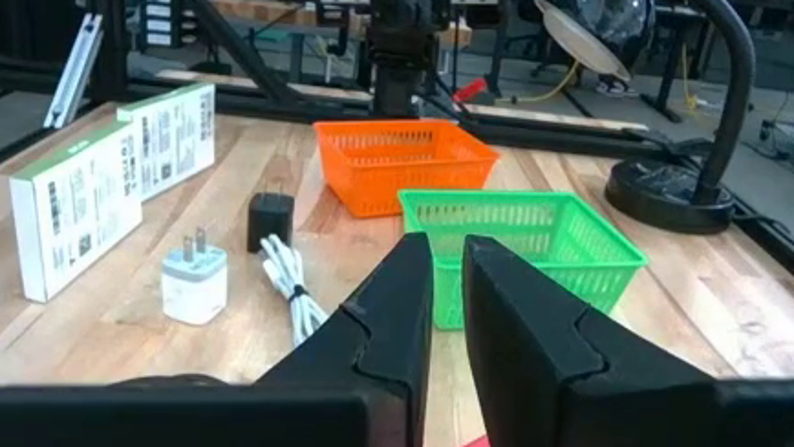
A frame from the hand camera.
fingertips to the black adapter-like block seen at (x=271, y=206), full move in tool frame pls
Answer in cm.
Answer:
11.1 left / 13.5 down / 31.9 forward
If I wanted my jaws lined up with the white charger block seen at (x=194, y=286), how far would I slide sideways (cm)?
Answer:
13.7 left
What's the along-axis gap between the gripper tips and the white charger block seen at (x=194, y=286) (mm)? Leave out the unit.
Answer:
217
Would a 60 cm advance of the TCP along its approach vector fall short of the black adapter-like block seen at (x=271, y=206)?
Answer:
Nope
